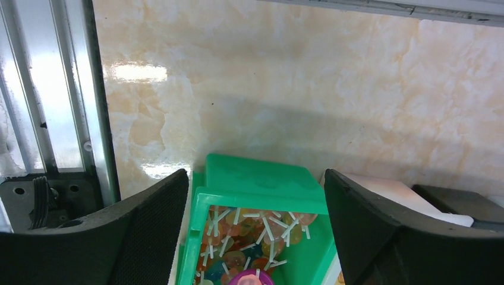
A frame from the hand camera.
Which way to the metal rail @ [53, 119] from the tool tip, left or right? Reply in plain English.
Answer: From the hand's current position, the metal rail @ [53, 119] is to the left.
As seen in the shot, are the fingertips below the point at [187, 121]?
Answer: Yes.
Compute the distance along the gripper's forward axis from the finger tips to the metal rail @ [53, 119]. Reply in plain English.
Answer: The approach-axis offset between the TCP and the metal rail @ [53, 119] is 6.4 cm.
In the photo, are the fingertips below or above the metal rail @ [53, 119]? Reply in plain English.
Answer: The fingertips appear below the metal rail @ [53, 119] in the photo.
